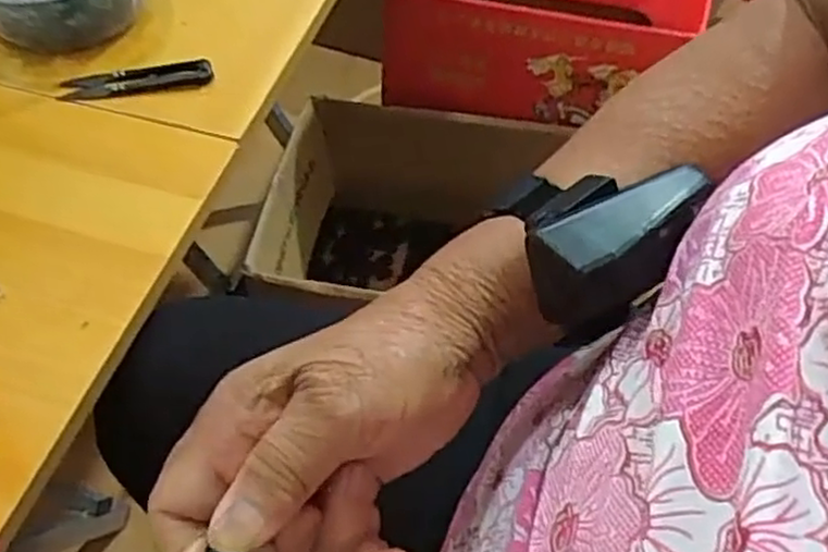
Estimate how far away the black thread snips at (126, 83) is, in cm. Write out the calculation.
Endpoints: (61, 92), (213, 71)
Physical size: about 10.3 cm
Size in the image = sqrt((213 - 61)^2 + (92 - 71)^2) = 153 px
Focal length: about 770 px
Distance = focal length * physical size / size in the image = 770 * 10.3 / 153 = 51.8 cm
